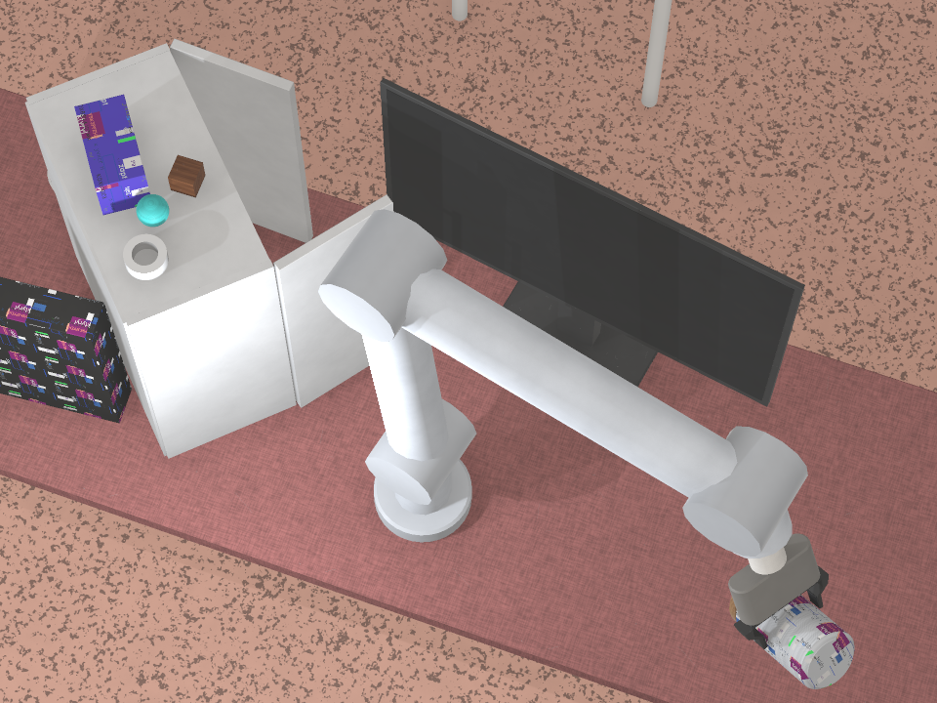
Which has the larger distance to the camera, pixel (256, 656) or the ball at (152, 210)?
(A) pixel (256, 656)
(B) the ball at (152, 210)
A
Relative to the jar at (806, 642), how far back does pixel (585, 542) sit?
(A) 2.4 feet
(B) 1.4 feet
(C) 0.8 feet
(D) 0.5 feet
B
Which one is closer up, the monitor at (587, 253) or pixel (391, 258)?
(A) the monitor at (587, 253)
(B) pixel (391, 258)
B
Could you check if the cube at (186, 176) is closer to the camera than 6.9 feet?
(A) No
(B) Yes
A
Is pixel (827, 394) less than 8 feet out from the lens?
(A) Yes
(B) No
B
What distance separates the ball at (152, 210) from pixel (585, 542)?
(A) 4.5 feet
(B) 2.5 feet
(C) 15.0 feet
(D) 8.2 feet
B
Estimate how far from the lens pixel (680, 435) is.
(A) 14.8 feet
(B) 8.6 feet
B
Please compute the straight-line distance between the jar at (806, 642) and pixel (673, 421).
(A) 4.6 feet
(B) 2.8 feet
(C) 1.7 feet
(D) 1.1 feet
D
